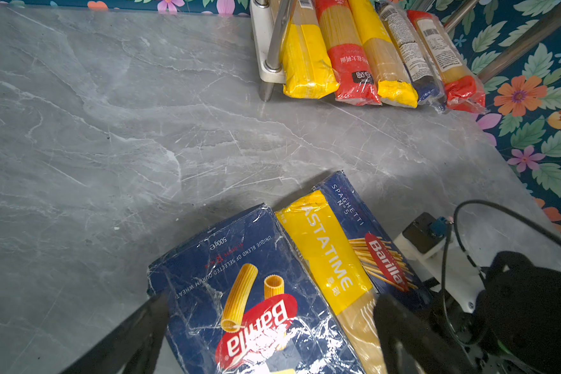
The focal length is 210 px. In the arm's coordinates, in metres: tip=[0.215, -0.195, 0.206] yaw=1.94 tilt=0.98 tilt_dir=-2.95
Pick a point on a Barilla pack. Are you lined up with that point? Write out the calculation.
Barilla pack: pixel (392, 276)
Spot straight below the gripper: (242, 304)
Gap right in the image ≈ 0.204 m
Gap up in the image ≈ 0.031 m
Image right, in the arm's axes = (cos(yaw), sin(yaw)) = (cos(1.94), sin(1.94)) = (-0.361, 0.933)
Image up, in the arm's axes = (-sin(yaw), cos(yaw)) = (-0.933, -0.361)
Move = gap right * image right + gap up * image up = 0.204 * (-0.361, 0.933) + 0.031 * (-0.933, -0.361) = (-0.103, 0.179) m
New position = tip + move = (0.215, -0.195) + (-0.103, 0.179) = (0.112, -0.016) m
Length of the move = sqrt((-0.103)^2 + 0.179^2) = 0.207 m
Lined up (within 0.02 m)? 0.207 >= 0.02, so no
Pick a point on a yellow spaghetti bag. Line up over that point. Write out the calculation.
Yellow spaghetti bag: pixel (308, 66)
Spot straight below the gripper: (242, 304)
Gap right in the image ≈ 0.073 m
Gap up in the image ≈ 0.298 m
Image right, in the arm's axes = (cos(yaw), sin(yaw)) = (cos(1.94), sin(1.94)) = (-0.361, 0.933)
Image up, in the arm's axes = (-sin(yaw), cos(yaw)) = (-0.933, -0.361)
Move = gap right * image right + gap up * image up = 0.073 * (-0.361, 0.933) + 0.298 * (-0.933, -0.361) = (-0.304, -0.039) m
New position = tip + move = (0.215, -0.195) + (-0.304, -0.039) = (-0.089, -0.234) m
Length of the move = sqrt((-0.304)^2 + (-0.039)^2) = 0.306 m
Lined up to begin with (within 0.02 m)? 0.306 >= 0.02, so no
